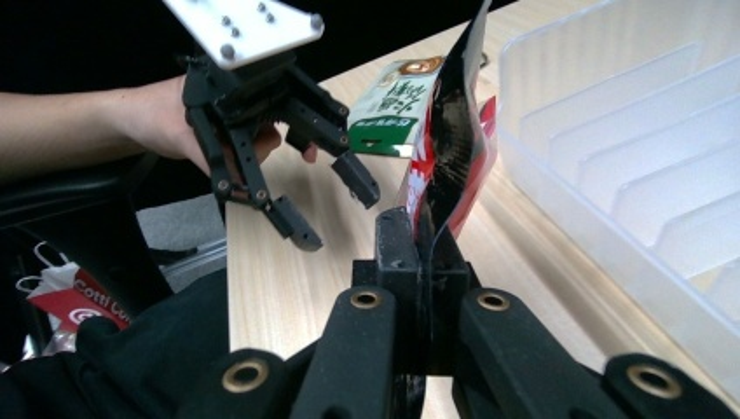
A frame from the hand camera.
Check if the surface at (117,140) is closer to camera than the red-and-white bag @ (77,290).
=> Yes.
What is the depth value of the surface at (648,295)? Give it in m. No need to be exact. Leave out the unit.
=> 0.18
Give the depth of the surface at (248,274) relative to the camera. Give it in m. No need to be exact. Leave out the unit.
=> 0.29
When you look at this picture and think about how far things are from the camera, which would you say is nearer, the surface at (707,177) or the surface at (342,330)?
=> surface at (342,330)
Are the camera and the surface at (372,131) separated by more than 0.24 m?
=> Yes.
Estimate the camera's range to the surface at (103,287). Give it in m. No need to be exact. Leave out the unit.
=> 0.44
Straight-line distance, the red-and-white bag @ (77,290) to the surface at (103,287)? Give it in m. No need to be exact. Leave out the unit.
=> 0.71
